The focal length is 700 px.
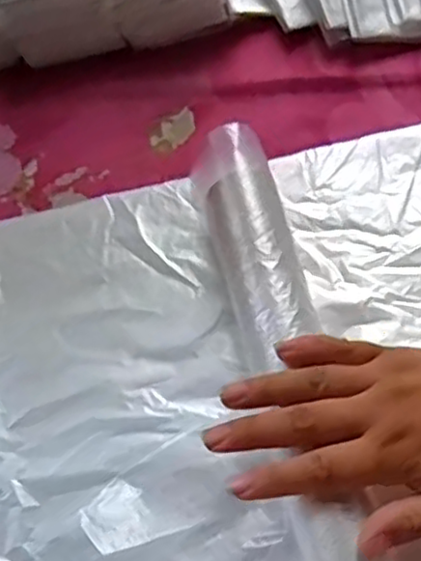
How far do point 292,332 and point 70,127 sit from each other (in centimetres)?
21.8

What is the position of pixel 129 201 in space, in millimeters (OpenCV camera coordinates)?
(-46, -44, 429)

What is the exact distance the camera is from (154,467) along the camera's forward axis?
348 millimetres

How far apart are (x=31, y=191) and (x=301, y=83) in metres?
0.182

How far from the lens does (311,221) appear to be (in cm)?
40.9

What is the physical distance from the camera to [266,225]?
1.233 feet

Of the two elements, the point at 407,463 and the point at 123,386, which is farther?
the point at 123,386

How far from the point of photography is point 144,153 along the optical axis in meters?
0.456

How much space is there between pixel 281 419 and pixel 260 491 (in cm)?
3.4

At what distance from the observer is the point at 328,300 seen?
0.383 meters

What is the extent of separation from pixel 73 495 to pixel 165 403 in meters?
0.066

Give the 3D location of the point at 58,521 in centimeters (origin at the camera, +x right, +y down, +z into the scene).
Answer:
(-7.6, 12.1, 34.2)

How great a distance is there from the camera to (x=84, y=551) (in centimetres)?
33.5

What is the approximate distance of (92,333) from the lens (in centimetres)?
39.4

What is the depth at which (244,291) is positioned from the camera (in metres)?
0.367

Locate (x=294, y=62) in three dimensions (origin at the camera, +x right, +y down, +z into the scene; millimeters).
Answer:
(55, -136, 472)

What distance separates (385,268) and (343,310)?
1.42 inches

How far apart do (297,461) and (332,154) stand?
20.7cm

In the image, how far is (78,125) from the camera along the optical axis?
47.2 centimetres
